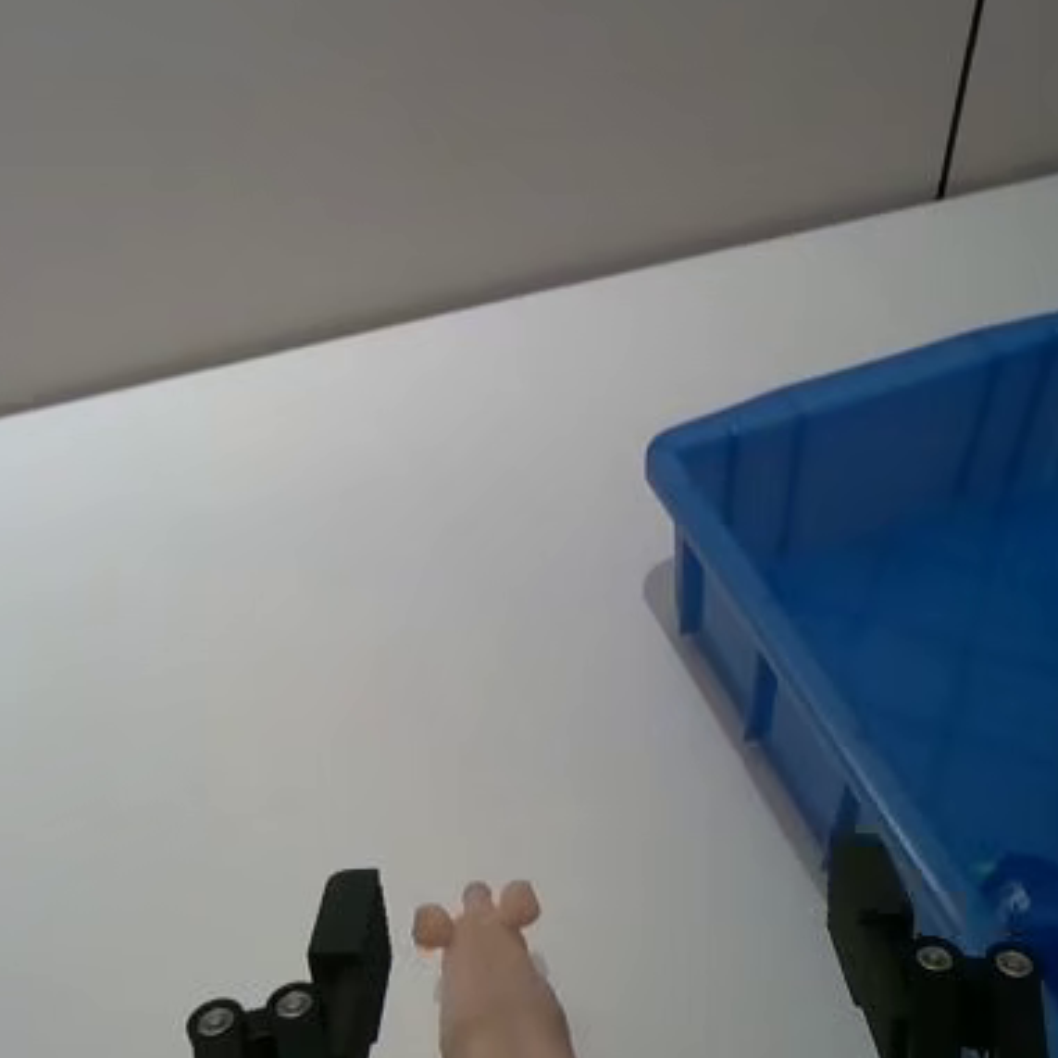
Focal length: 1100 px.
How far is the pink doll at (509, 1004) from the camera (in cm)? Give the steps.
Real span ≈ 2.5 cm
Opposite edges: (440, 1023), (553, 993)
Apparent span = sqrt((553 - 440)^2 + (1023 - 993)^2) = 117 px
Depth = focal length * real span / apparent span = 1100 * 2.5 / 117 = 23.5 cm
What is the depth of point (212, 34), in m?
0.394
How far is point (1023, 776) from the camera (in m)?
0.321
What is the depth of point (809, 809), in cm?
30.7
